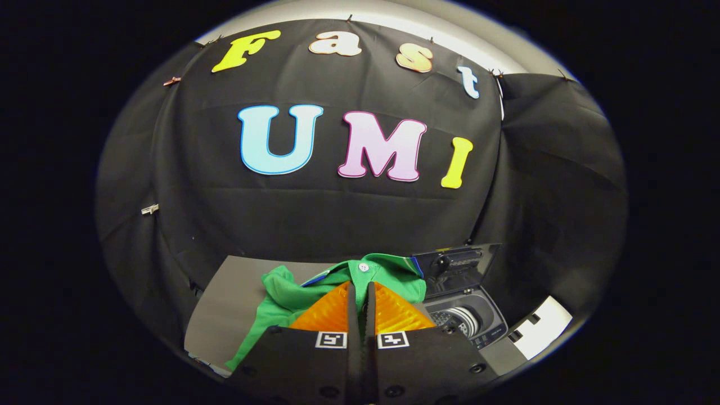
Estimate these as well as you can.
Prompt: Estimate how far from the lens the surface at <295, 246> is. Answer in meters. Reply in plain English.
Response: Seen from the camera, the surface at <295, 246> lies at a depth of 0.792 m.

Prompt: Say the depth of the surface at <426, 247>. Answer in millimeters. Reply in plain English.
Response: The range from the camera to the surface at <426, 247> is 986 mm.

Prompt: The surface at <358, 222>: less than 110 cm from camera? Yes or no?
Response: yes

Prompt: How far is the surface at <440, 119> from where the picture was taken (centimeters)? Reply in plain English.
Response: Relative to the camera, the surface at <440, 119> sits at a depth of 74.3 cm.

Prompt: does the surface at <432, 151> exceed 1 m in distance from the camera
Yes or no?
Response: no

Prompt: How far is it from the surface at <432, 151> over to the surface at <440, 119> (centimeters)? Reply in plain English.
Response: The surface at <432, 151> and the surface at <440, 119> sit about 19.9 cm from each other.

